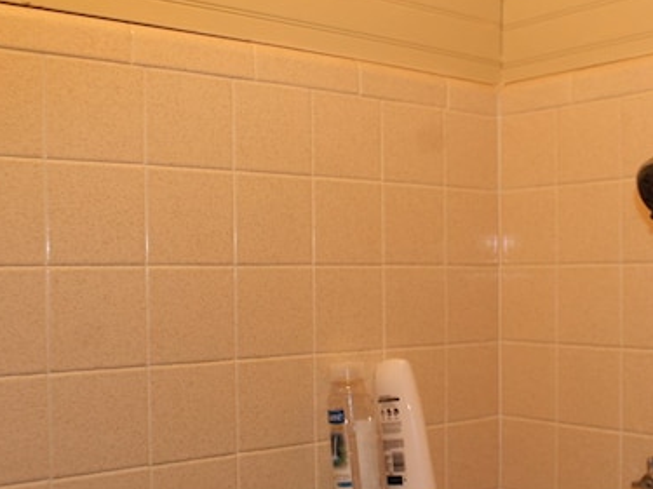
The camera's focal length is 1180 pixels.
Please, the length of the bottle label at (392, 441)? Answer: Roughly 0.11 m.
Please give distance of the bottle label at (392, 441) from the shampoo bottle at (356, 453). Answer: About 0.05 m apart.
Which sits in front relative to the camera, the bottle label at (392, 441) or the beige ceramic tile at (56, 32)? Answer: The beige ceramic tile, it seems.
